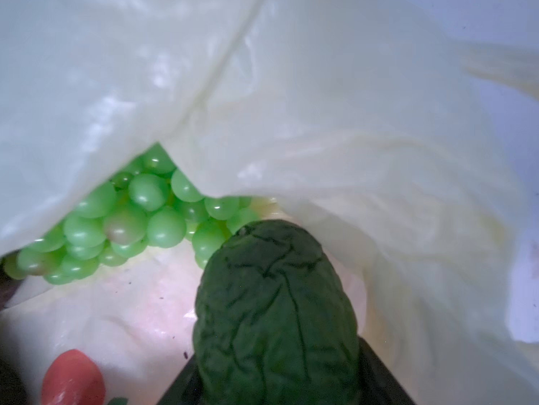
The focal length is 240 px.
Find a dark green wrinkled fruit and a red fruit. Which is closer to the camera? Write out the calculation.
Dark green wrinkled fruit: at (275, 334), depth ≈ 6.7 cm
Red fruit: at (73, 388), depth ≈ 15.8 cm
Depths: 6.7 < 15.8
Answer: dark green wrinkled fruit
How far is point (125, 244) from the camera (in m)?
0.110
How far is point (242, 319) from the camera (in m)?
0.069
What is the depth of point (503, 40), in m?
0.166
